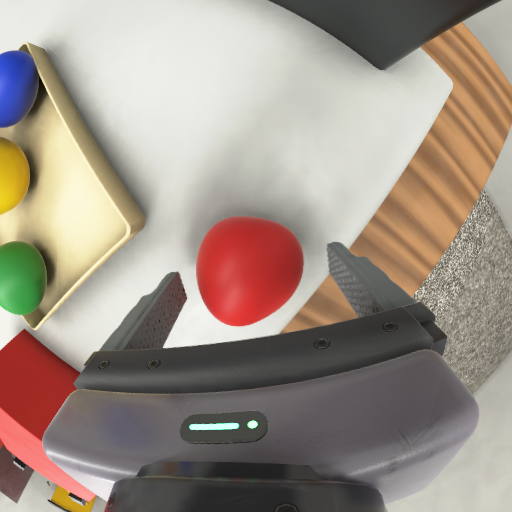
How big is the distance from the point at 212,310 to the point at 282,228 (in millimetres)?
72

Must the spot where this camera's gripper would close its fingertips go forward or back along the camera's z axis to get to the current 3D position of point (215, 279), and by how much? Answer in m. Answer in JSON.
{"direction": "back", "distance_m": 0.036}

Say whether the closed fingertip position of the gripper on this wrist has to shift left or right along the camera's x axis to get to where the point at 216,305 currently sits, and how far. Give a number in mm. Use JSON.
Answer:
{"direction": "left", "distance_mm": 23}

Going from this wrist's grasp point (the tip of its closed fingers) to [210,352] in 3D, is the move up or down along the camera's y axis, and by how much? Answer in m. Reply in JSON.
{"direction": "down", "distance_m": 0.017}

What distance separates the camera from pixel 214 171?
198 millimetres

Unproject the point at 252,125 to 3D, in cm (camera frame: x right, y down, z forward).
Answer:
(-0.3, -10.5, 18.5)

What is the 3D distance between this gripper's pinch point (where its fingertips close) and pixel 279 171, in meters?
0.08

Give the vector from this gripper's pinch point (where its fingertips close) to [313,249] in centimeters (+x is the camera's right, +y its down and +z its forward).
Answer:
(5.2, -1.8, 3.4)

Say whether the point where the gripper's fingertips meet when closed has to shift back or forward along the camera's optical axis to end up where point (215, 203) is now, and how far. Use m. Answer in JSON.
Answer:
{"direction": "forward", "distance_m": 0.021}

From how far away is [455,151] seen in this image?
0.32 meters

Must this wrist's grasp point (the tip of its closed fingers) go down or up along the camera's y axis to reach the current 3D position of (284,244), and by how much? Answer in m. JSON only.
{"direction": "up", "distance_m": 0.019}

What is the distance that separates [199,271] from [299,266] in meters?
0.07

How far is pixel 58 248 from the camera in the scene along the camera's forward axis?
0.22 metres

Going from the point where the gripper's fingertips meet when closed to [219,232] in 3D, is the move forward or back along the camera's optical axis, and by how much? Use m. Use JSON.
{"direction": "back", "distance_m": 0.026}

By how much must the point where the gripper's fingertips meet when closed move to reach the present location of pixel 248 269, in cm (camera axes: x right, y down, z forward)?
(-0.3, -0.4, -4.0)

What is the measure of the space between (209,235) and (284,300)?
0.07 meters

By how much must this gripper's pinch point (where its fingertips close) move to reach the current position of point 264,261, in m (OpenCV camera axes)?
(0.006, -0.009, -0.037)

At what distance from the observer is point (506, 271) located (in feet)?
4.07

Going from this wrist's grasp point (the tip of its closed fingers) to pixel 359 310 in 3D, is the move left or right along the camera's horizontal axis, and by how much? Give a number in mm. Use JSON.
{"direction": "right", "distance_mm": 55}

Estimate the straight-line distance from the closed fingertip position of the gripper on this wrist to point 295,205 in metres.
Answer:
0.07
